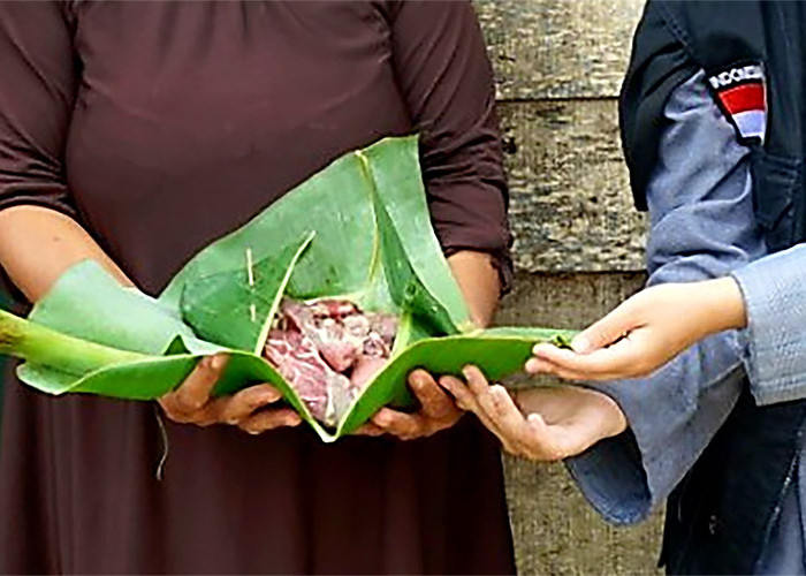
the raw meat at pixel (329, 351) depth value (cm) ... 221
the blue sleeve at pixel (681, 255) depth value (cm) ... 223
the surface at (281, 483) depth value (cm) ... 239
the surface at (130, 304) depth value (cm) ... 220
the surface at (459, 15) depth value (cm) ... 240
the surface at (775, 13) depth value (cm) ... 221
